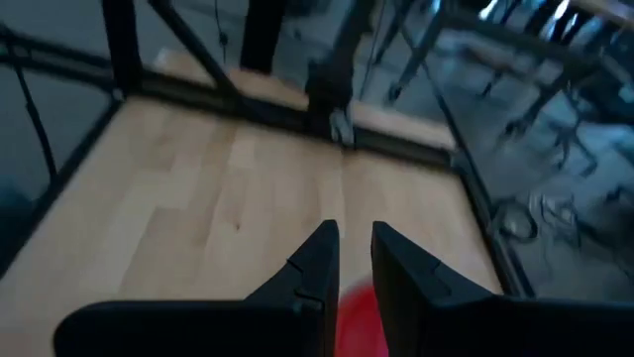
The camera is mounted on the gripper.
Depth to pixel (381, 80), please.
2.67 metres.
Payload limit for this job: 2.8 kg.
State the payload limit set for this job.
The payload limit is 2.8 kg.
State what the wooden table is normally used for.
Holding items or working on
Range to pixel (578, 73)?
2.47 metres.
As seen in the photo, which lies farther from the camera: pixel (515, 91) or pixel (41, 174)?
Pixel (515, 91).
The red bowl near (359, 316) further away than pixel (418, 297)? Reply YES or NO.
YES.
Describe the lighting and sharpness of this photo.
The photo is dim and rather blurry, especially in the background.
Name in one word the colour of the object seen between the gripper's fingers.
Red
